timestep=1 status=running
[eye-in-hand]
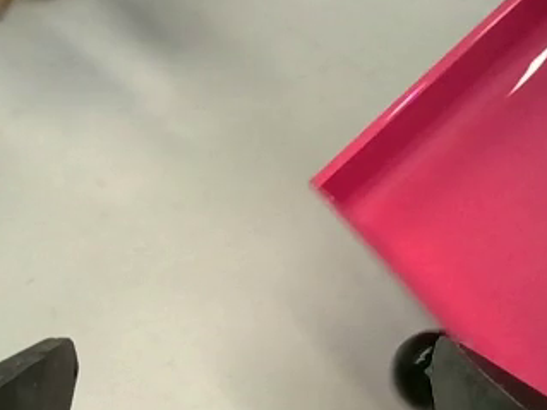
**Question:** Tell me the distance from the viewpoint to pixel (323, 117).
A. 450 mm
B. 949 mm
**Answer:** A

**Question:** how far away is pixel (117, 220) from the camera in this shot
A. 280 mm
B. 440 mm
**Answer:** B

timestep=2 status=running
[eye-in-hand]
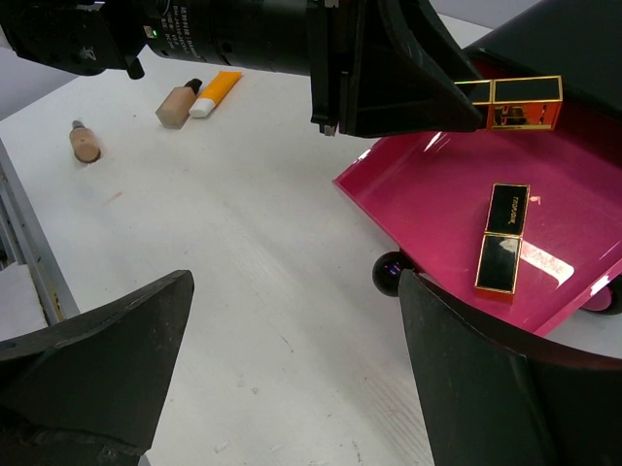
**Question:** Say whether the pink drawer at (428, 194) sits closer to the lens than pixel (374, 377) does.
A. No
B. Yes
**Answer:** B

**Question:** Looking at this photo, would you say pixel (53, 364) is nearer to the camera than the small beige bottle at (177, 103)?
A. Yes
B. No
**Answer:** A

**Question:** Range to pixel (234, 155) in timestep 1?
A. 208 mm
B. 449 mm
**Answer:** B

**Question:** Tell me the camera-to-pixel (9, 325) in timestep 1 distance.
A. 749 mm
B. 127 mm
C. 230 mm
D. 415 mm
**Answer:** D

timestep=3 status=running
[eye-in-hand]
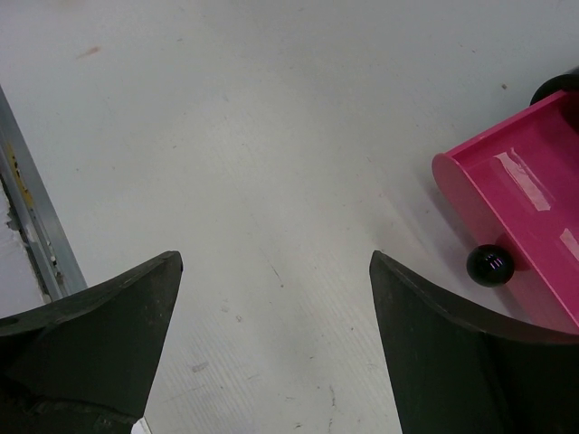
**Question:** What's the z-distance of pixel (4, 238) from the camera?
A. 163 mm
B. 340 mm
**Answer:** B

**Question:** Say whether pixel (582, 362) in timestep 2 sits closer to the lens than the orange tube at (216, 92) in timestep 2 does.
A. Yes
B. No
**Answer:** A

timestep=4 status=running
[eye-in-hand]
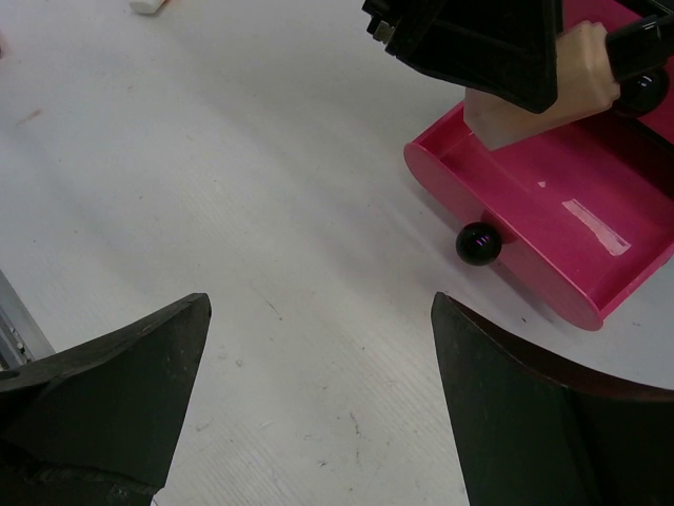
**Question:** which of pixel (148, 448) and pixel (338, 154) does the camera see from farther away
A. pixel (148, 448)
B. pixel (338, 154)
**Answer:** B

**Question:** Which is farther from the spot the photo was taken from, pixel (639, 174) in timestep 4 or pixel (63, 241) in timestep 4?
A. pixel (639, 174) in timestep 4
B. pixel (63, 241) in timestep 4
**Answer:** B

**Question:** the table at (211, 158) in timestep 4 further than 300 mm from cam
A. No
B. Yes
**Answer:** B

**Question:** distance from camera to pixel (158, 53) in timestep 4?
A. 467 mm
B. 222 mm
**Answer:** A

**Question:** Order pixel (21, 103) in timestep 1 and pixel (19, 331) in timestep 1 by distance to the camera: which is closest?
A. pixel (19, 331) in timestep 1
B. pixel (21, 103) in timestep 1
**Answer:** A

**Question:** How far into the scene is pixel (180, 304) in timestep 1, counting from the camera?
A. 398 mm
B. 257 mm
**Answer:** A

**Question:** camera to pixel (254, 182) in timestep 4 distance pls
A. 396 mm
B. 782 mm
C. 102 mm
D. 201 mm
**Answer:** A

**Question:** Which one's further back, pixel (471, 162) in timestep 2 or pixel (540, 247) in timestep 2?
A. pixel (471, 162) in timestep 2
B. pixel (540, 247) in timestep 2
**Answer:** A

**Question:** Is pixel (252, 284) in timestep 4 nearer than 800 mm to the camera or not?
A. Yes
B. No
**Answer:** A

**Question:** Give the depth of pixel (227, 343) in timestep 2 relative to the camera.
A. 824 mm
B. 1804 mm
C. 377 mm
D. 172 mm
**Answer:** C

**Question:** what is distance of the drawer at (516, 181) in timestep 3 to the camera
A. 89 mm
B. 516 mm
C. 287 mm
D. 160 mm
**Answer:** C

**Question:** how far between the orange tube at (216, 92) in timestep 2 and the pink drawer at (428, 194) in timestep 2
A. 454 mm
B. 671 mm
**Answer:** A

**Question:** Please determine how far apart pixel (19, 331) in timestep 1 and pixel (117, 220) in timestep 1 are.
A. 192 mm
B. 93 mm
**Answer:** B

